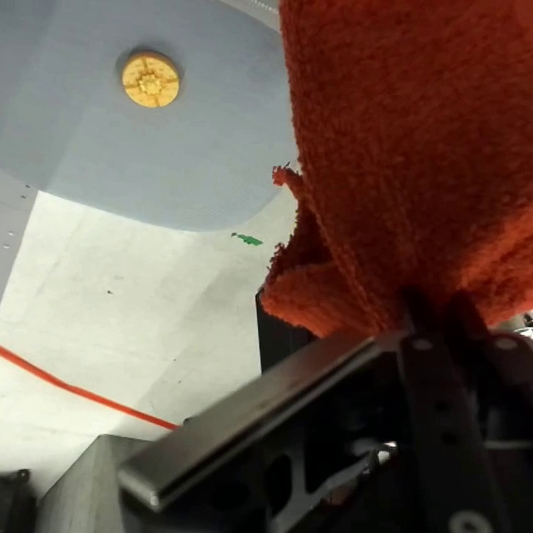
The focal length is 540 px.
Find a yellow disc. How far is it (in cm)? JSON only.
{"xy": [151, 76], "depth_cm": 71.7}
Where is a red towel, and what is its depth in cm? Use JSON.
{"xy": [453, 187], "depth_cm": 16.6}
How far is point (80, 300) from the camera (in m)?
1.655
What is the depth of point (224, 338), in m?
1.899
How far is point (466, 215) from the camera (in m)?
0.163
